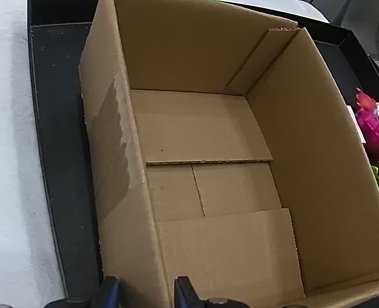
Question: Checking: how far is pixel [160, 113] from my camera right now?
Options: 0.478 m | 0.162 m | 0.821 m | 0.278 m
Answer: 0.278 m

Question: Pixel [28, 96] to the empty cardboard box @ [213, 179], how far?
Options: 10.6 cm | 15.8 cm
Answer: 15.8 cm

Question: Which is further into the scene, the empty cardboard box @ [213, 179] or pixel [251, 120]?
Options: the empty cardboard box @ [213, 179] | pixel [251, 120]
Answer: pixel [251, 120]

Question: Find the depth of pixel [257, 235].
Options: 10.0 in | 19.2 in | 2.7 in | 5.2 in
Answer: 10.0 in

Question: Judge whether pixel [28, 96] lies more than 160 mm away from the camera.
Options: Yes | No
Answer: Yes

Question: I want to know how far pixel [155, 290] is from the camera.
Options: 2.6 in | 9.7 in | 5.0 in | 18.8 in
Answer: 5.0 in

